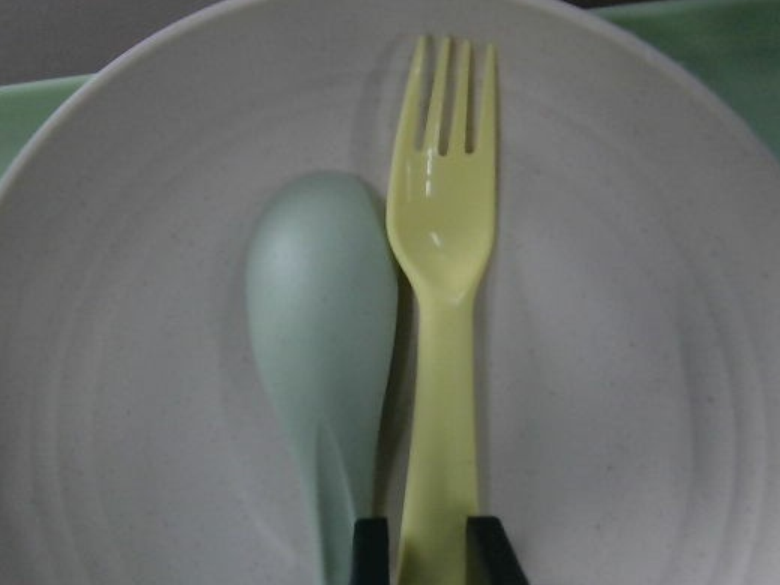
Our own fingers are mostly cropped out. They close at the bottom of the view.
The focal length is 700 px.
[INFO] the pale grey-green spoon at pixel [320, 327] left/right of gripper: Left
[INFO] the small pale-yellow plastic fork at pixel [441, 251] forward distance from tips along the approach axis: 0.3 inches
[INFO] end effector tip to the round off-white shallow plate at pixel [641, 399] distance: 2.4 inches
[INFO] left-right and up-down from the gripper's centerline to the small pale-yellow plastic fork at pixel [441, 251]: Right by 0.1 inches, then up by 2.8 inches
